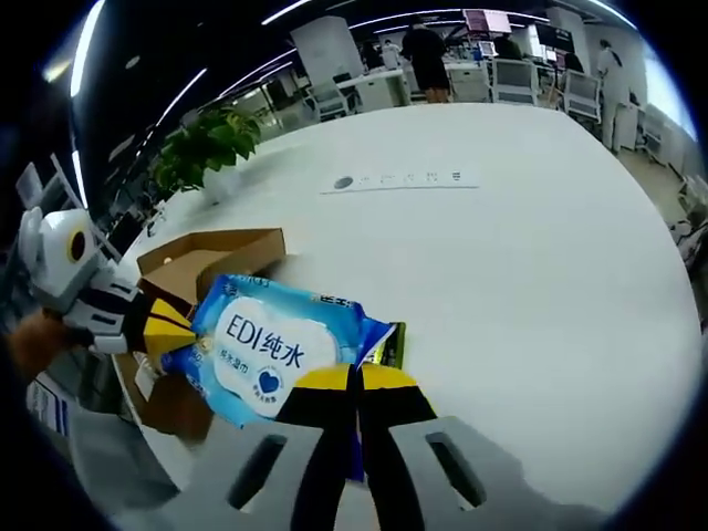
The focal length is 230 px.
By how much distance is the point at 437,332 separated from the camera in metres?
0.200

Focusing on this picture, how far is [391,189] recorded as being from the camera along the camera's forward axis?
37.4 cm

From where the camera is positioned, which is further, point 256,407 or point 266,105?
point 266,105

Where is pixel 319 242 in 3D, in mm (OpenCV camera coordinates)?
(-52, -28, 340)

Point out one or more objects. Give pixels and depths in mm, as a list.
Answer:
- white table (531, 254): 212 mm

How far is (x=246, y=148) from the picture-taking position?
585 millimetres

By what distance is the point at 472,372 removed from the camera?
0.538ft

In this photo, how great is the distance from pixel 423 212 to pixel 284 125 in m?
5.284

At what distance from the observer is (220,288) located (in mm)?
182

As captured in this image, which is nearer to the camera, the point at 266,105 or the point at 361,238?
the point at 361,238

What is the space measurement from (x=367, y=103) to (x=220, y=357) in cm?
315.1

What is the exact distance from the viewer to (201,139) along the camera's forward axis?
0.476 metres

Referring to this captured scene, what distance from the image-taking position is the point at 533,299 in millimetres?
181

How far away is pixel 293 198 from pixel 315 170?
0.113 m

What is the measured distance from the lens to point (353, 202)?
0.381 metres

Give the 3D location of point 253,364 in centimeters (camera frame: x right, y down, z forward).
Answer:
(-6.8, 6.9, 13.6)

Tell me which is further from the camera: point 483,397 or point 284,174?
point 284,174

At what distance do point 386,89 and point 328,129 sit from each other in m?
2.258
